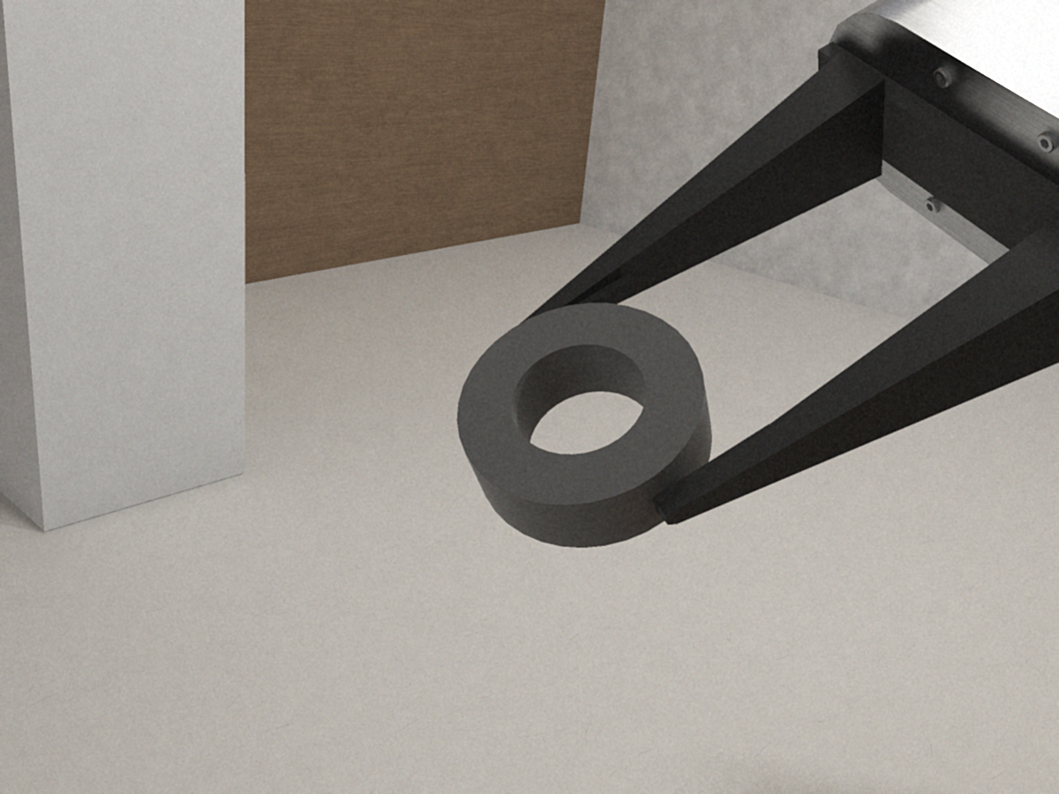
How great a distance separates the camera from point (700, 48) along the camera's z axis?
369.1 centimetres

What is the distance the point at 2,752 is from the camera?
1338 millimetres

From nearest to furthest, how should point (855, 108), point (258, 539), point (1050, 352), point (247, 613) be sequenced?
point (1050, 352), point (855, 108), point (247, 613), point (258, 539)

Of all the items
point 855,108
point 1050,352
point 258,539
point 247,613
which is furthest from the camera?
point 258,539

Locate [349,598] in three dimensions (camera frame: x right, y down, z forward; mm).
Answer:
(-279, 312, 1714)

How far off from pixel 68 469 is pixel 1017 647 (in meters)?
1.549

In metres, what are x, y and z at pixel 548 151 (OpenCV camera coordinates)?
(0.067, -0.869, 3.920)

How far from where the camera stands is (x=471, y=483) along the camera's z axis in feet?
6.943

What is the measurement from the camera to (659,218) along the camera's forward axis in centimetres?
29.0

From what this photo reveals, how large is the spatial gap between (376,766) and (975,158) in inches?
49.40

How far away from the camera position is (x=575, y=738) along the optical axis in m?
1.462

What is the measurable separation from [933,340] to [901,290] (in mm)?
3365

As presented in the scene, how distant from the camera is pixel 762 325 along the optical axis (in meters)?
3.220

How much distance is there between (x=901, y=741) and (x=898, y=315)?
215.4cm

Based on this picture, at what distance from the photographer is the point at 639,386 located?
270mm

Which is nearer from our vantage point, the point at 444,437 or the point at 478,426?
the point at 478,426

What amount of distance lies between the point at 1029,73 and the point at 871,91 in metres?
0.041

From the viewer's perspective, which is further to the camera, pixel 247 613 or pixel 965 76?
pixel 247 613

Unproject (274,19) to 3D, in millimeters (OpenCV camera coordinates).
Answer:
(-670, -989, 2908)

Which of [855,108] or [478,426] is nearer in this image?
[478,426]

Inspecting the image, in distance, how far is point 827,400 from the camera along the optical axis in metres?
0.245

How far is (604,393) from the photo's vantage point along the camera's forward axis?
2607mm

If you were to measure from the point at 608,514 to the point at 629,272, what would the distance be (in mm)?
74
